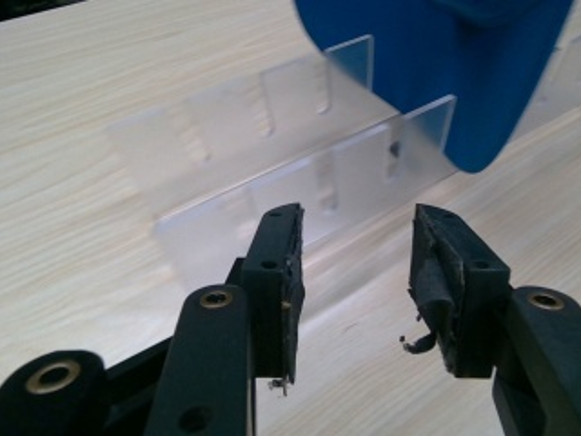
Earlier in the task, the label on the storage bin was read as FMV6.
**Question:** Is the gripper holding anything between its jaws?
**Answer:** No, the space between the black jaws is empty.

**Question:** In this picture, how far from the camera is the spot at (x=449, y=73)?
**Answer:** In this image, the depth of the spot at (x=449, y=73) is roughly 17.9 centimetres.

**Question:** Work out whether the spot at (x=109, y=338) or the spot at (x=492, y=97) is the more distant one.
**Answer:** When the spot at (x=109, y=338) and the spot at (x=492, y=97) are compared by camera distance, the farther is the spot at (x=109, y=338).

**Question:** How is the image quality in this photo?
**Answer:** The photo is somewhat soft and grainy, with a pale, washed-out area on the left.

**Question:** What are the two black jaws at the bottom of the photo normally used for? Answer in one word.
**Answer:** Gripping

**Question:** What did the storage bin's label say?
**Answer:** It said FMV6.

